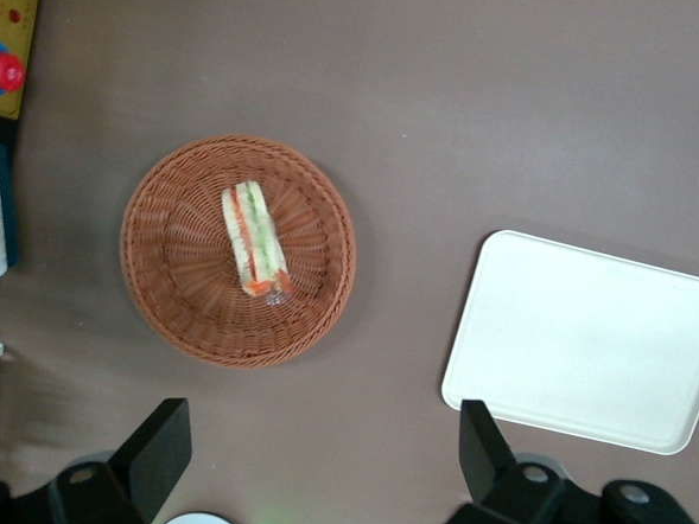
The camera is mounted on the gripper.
The alignment correction needed for the sandwich in the gripper's own frame is 11.0 cm left and 1.4 cm up.
Depth-wise, along the approach, the sandwich lies in front of the fingers by 37.4 cm.
